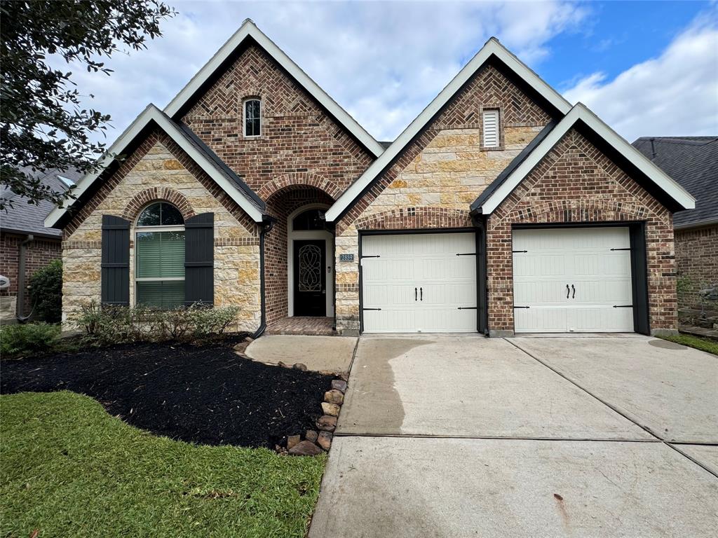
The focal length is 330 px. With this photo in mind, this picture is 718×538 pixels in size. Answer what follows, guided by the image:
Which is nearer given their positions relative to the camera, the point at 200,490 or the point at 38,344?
the point at 200,490

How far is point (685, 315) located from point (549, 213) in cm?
478

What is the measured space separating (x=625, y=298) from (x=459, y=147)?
16.2 ft

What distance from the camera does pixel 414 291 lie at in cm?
752

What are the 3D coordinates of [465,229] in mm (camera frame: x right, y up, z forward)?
(2402, 896, 7375)

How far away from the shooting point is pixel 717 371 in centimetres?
469

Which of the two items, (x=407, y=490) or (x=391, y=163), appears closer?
(x=407, y=490)

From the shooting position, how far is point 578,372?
4.73 meters

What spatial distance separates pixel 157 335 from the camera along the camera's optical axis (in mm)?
6488

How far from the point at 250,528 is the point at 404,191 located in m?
6.55

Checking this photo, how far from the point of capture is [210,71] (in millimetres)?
8250

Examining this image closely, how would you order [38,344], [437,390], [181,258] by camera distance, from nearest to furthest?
[437,390]
[38,344]
[181,258]

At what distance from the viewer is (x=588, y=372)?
4730 mm

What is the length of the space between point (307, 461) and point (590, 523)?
1975 millimetres

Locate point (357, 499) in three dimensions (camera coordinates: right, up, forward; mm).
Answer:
(-7, -1602, 2268)

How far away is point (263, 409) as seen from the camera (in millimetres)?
3492

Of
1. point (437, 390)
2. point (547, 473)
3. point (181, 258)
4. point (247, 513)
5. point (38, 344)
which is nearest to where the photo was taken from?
point (247, 513)

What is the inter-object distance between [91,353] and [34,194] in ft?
10.1

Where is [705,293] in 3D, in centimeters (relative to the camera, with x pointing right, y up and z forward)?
(846, -59, 796)

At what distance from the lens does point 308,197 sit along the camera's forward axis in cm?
941

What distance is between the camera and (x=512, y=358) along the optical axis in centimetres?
541

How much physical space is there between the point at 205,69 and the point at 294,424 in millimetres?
8880

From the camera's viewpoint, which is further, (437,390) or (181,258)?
(181,258)
